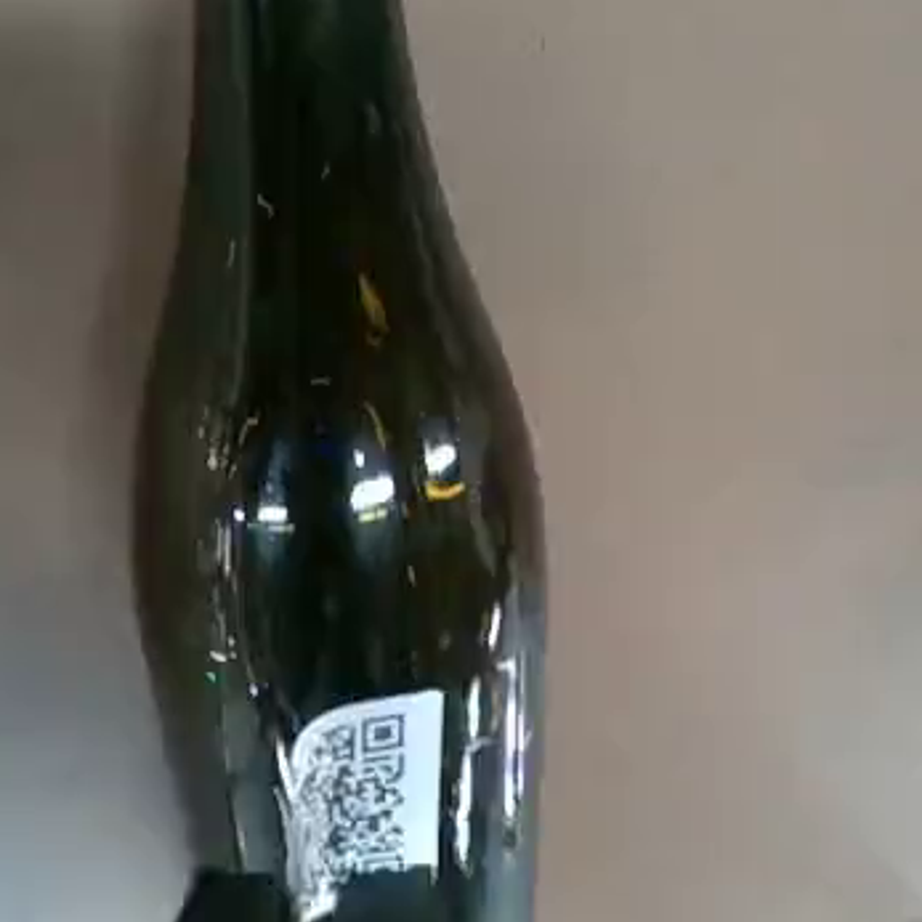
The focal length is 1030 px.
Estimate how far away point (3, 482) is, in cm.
22.2
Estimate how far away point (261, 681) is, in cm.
18.6
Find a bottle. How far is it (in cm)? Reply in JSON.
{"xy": [338, 519], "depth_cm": 17.7}
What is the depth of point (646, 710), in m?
0.334
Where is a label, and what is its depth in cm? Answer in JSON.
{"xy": [365, 795], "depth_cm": 19.0}
